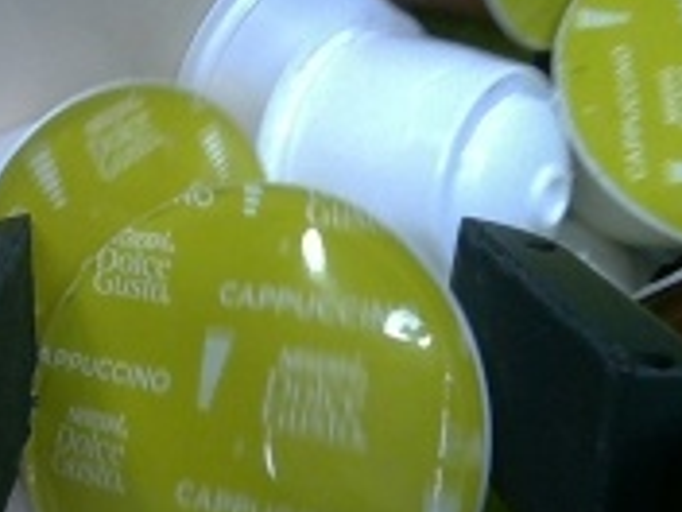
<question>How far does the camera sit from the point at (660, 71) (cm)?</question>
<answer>Roughly 14.2 centimetres.</answer>
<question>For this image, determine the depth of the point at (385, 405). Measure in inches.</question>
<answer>Roughly 2.9 inches.</answer>
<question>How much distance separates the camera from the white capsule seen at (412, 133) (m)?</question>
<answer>Roughly 0.124 metres.</answer>
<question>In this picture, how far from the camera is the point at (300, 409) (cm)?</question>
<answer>Roughly 7.5 centimetres.</answer>
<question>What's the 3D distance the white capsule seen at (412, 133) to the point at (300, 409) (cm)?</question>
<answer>Roughly 5.9 centimetres.</answer>
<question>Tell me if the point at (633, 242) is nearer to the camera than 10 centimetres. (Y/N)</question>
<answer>N.</answer>
